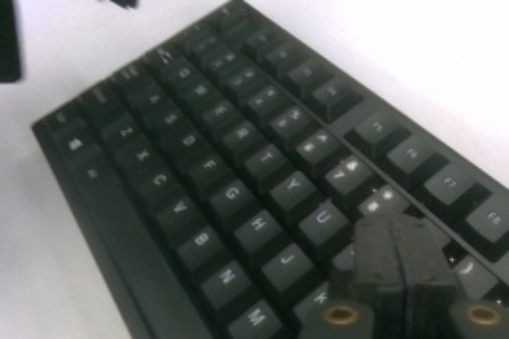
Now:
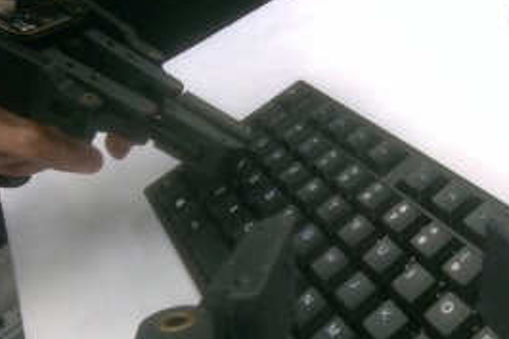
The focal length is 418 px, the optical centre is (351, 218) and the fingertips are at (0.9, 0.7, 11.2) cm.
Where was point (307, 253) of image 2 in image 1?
[230, 217]
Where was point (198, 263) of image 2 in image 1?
[94, 222]
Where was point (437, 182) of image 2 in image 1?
[395, 135]
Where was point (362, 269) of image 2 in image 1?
[297, 240]
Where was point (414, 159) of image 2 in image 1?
[368, 105]
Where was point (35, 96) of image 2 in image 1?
out of view
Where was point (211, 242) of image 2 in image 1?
[113, 197]
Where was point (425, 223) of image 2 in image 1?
[378, 185]
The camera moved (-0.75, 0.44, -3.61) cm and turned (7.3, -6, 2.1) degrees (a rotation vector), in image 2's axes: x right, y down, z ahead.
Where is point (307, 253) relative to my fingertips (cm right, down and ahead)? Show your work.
In image 1: (230, 217)
Lens distortion: small
With the camera's turn undone = (230, 217) rotated by (-7.3, 6, -2.1) degrees = (276, 274)
Parallax in x = 276 - 307 = -31 px
Pixels from centre = 276 - 351 = -75 px
Depth = (focal length × move right - pixels from centre × move ahead) / parallax = (418 × (-0.75) - (-75) × (-3.61)) / (-31) = (-313.5 - 270.75) / (-31) = -584.25 / (-31) = 18.8 cm
Right of the camera = (x - centre x) × depth / focal length = (307 - 351) × 18.8 / 418 = -2.0 cm
Down from the camera = (y - centre y) × depth / focal length = (253 - 218) × 18.8 / 418 = 1.6 cm
From the fingertips = (right, down, depth) - fingertips = (-2.0, 1.6, 18.8) - (0.9, 0.7, 11.2) = (-2.9, 0.9, 7.6) cm
Between the fingers? no
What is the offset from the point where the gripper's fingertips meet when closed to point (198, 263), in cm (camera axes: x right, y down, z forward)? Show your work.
In image 1: (94, 222)
Lens distortion: small
With the camera's turn undone = (94, 222) rotated by (-7.3, 6, -2.1) degrees = (150, 282)
Parallax in x = 150 - 198 = -48 px
Pixels from centre = 150 - 351 = -201 px
Depth = (focal length × move right - pixels from centre × move ahead) / parallax = (418 × (-0.75) - (-201) × (-3.61)) / (-48) = (-313.5 - 725.61) / (-48) = -1039.11 / (-48) = 21.6 cm
Right of the camera = (x - centre x) × depth / focal length = (198 - 351) × 21.6 / 418 = -7.9 cm
Down from the camera = (y - centre y) × depth / focal length = (263 - 218) × 21.6 / 418 = 2.3 cm
From the fingertips = (right, down, depth) - fingertips = (-7.9, 2.3, 21.6) - (0.9, 0.7, 11.2) = (-8.8, 1.6, 10.4) cm
Between the fingers? no
